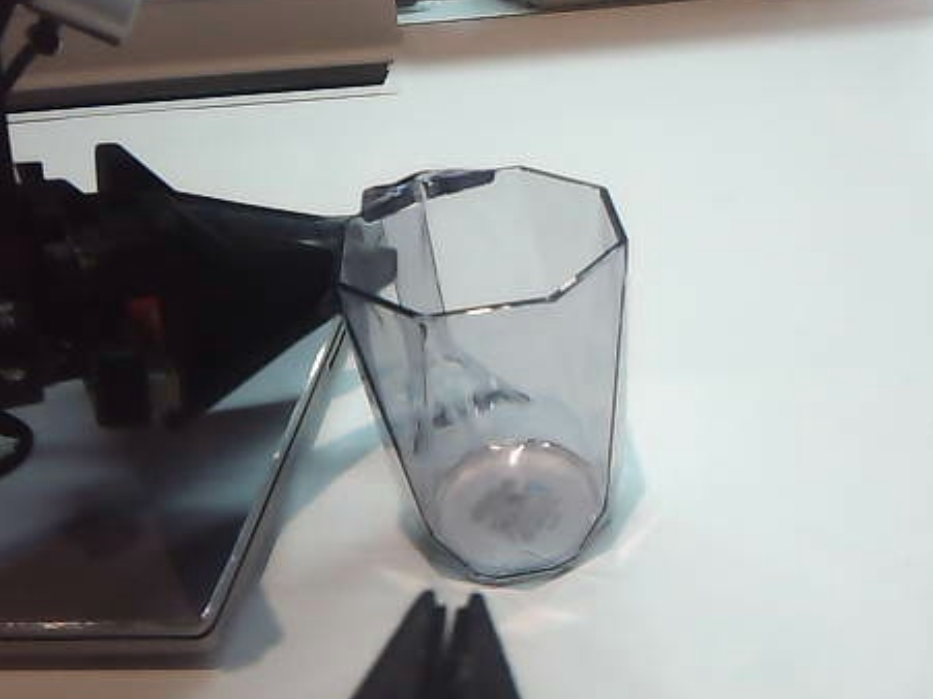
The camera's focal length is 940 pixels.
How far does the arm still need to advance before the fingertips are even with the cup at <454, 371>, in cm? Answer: 13.0
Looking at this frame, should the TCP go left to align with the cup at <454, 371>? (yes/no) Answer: yes
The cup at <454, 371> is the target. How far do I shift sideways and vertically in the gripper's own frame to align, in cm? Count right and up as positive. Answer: (-1.6, -6.8)
